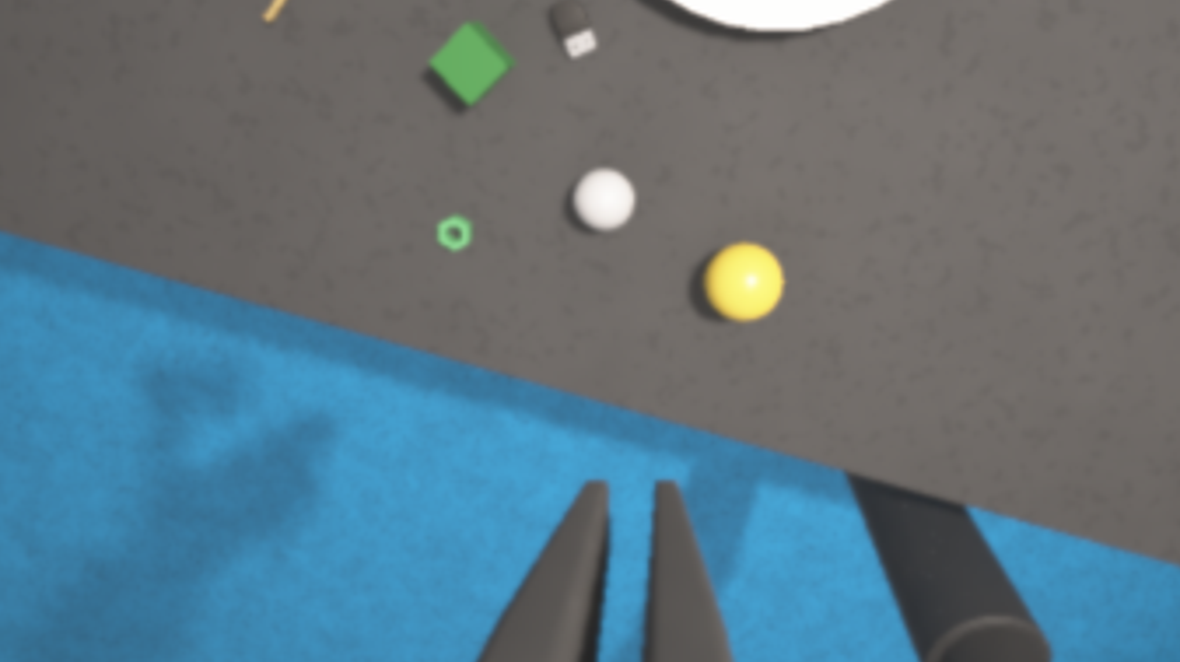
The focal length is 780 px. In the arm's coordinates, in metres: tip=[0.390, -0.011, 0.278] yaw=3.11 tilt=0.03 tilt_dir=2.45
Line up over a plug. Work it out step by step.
Plug: pixel (572, 26)
Spot straight below the gripper: (652, 192)
Error right in the picture ≈ -0.040 m
Error up in the picture ≈ 0.089 m
Picture right, in the arm's axes = (cos(yaw), sin(yaw)) = (cos(3.11), sin(3.11)) = (-1.000, 0.032)
Picture up, in the arm's axes = (-sin(yaw), cos(yaw)) = (-0.032, -1.000)
Move = error right · picture right + error up · picture up = -0.040 · (-1.000, 0.032) + 0.089 · (-0.032, -1.000) = (0.037, -0.090) m
New position = tip + move = (0.390, -0.011) + (0.037, -0.090) = (0.427, -0.101) m
Distance to move = √(0.037² + (-0.090)²) = 0.097 m
Already lined up (within 0.02 m)? 0.097 ≥ 0.02, so no
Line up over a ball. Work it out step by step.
Ball: pixel (604, 197)
Spot straight below the gripper: (652, 192)
Error right in the picture ≈ -0.025 m
Error up in the picture ≈ 0.004 m
Picture right, in the arm's axes = (cos(yaw), sin(yaw)) = (cos(3.11), sin(3.11)) = (-1.000, 0.032)
Picture up, in the arm's axes = (-sin(yaw), cos(yaw)) = (-0.032, -1.000)
Move = error right · picture right + error up · picture up = -0.025 · (-1.000, 0.032) + 0.004 · (-0.032, -1.000) = (0.025, -0.005) m
New position = tip + move = (0.390, -0.011) + (0.025, -0.005) = (0.415, -0.016) m
Distance to move = √(0.025² + (-0.005)²) = 0.025 m
Already lined up (within 0.02 m)? 0.025 ≥ 0.02, so no
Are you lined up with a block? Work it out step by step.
Block: pixel (474, 61)
Spot straight below the gripper: (652, 192)
Error right in the picture ≈ -0.087 m
Error up in the picture ≈ 0.072 m
Picture right, in the arm's axes = (cos(yaw), sin(yaw)) = (cos(3.11), sin(3.11)) = (-1.000, 0.032)
Picture up, in the arm's axes = (-sin(yaw), cos(yaw)) = (-0.032, -1.000)
Move = error right · picture right + error up · picture up = -0.087 · (-1.000, 0.032) + 0.072 · (-0.032, -1.000) = (0.085, -0.075) m
New position = tip + move = (0.390, -0.011) + (0.085, -0.075) = (0.475, -0.086) m
Distance to move = √(0.085² + (-0.075)²) = 0.113 m
Lined up (within 0.02 m)? 0.113 ≥ 0.02, so no
